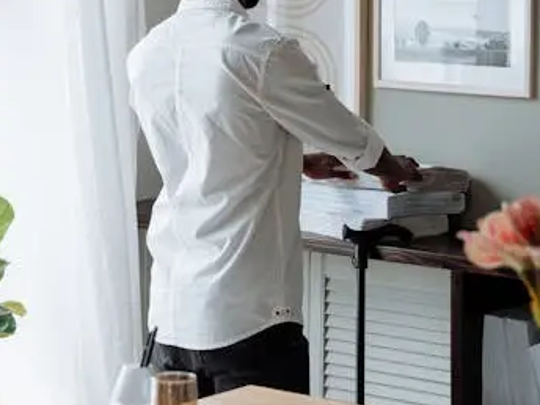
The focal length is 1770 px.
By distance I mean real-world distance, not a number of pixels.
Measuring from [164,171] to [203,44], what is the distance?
307 millimetres

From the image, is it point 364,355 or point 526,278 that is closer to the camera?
point 526,278

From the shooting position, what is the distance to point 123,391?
244 centimetres

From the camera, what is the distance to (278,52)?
10.4ft

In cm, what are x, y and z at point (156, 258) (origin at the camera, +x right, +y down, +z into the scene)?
(-22, 11, 346)

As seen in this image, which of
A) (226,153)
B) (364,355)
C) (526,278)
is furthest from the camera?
(364,355)

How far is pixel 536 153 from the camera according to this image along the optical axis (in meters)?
3.85

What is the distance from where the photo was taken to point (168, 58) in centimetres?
325

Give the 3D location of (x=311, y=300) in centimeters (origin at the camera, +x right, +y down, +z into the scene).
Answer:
(9, 22, 404)

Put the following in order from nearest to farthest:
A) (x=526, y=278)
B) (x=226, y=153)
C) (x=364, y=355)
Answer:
(x=526, y=278), (x=226, y=153), (x=364, y=355)

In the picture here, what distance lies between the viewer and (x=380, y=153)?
3.39m

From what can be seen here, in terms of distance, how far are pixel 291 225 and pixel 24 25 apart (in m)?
1.26

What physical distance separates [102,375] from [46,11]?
2.90ft

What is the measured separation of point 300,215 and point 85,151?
61 cm

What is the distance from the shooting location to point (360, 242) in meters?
3.75

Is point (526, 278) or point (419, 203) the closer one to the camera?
point (526, 278)

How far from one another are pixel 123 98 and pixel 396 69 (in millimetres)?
639

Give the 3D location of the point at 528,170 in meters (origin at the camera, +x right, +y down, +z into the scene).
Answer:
(0.57, -0.07, 3.87)

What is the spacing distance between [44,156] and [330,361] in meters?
0.89

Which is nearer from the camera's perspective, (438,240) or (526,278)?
(526,278)

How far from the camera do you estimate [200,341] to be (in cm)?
332

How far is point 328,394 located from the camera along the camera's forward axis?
4051mm

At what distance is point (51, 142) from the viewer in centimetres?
431
